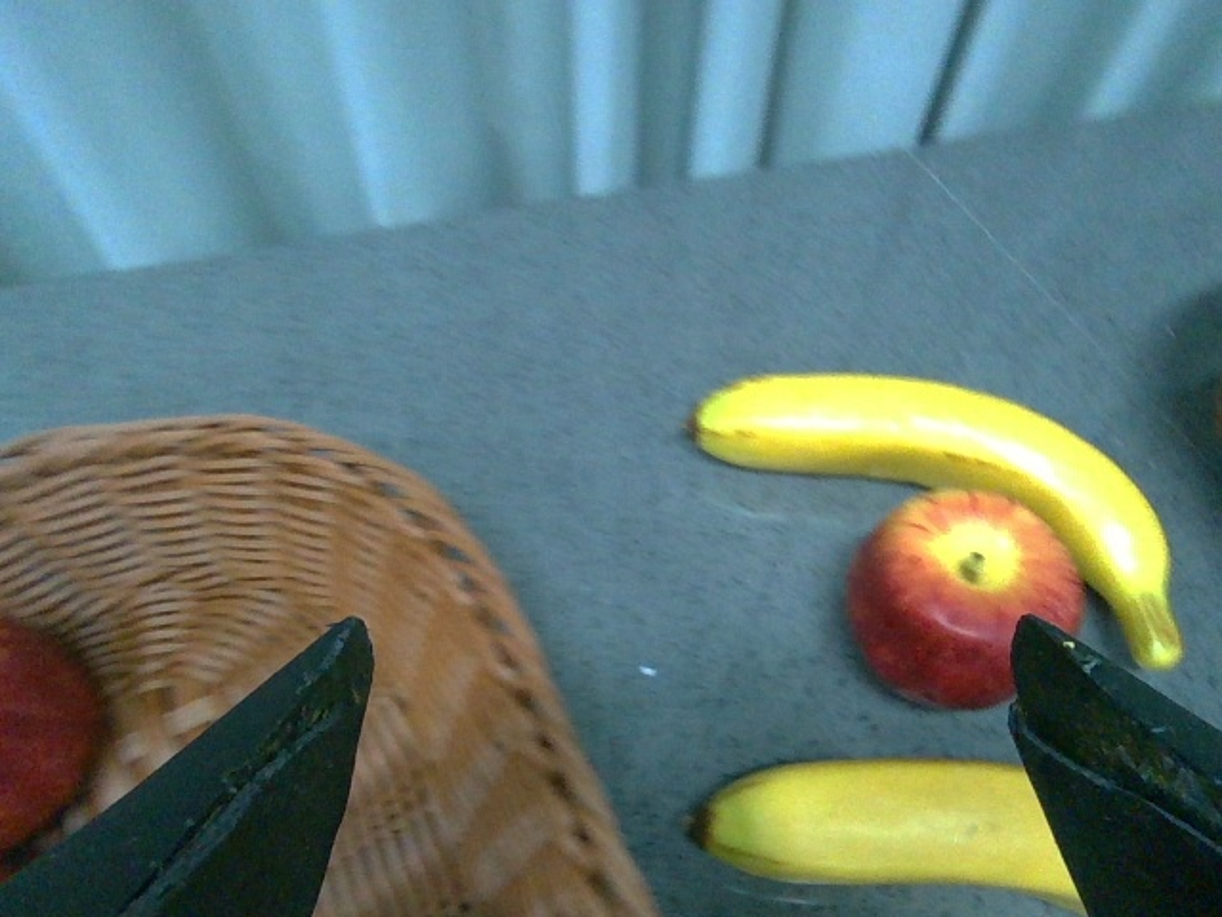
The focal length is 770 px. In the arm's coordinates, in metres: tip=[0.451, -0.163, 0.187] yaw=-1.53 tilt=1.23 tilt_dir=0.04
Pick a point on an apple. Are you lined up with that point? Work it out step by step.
Apple: pixel (948, 574)
Going straight down, the gripper lands at: (632, 900)
Gap right in the image ≈ 0.094 m
Gap up in the image ≈ 0.075 m
Image right, in the arm's axes = (cos(yaw), sin(yaw)) = (cos(-1.53), sin(-1.53)) = (0.041, -0.999)
Image up, in the arm's axes = (-sin(yaw), cos(yaw)) = (0.999, 0.041)
Move = gap right × image right + gap up × image up = 0.094 × (0.041, -0.999) + 0.075 × (0.999, 0.041) = (0.079, -0.091) m
New position = tip + move = (0.451, -0.163) + (0.079, -0.091) = (0.530, -0.254) m
Length of the move = √(0.079² + (-0.091)²) = 0.121 m
Lined up (within 0.02 m)? 0.121 ≥ 0.02, so no
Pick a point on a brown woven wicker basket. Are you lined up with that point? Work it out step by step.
Brown woven wicker basket: pixel (188, 549)
Going straight down, the gripper lands at: (632, 900)
Gap right in the image ≈ -0.155 m
Gap up in the image ≈ 0.101 m
Image right, in the arm's axes = (cos(yaw), sin(yaw)) = (cos(-1.53), sin(-1.53)) = (0.041, -0.999)
Image up, in the arm's axes = (-sin(yaw), cos(yaw)) = (0.999, 0.041)
Move = gap right × image right + gap up × image up = -0.155 × (0.041, -0.999) + 0.101 × (0.999, 0.041) = (0.095, 0.159) m
New position = tip + move = (0.451, -0.163) + (0.095, 0.159) = (0.546, -0.004) m
Length of the move = √(0.095² + 0.159²) = 0.185 m
Lined up (within 0.02 m)? 0.185 ≥ 0.02, so no
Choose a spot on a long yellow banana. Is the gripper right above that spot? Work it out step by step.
Long yellow banana: pixel (919, 430)
Going straight down, the gripper lands at: (632, 900)
Gap right in the image ≈ 0.115 m
Gap up in the image ≈ 0.158 m
Image right, in the arm's axes = (cos(yaw), sin(yaw)) = (cos(-1.53), sin(-1.53)) = (0.041, -0.999)
Image up, in the arm's axes = (-sin(yaw), cos(yaw)) = (0.999, 0.041)
Move = gap right × image right + gap up × image up = 0.115 × (0.041, -0.999) + 0.158 × (0.999, 0.041) = (0.163, -0.108) m
New position = tip + move = (0.451, -0.163) + (0.163, -0.108) = (0.614, -0.271) m
Length of the move = √(0.163² + (-0.108)²) = 0.196 m
Lined up (within 0.02 m)? 0.196 ≥ 0.02, so no
